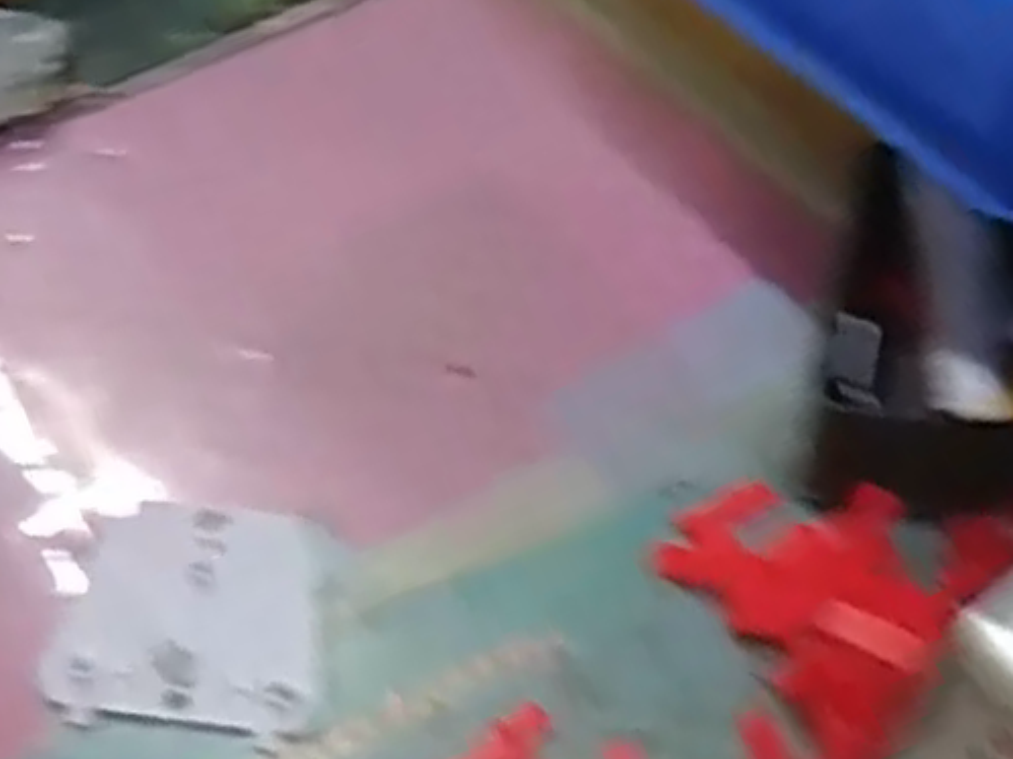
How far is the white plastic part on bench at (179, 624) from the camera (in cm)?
40.4
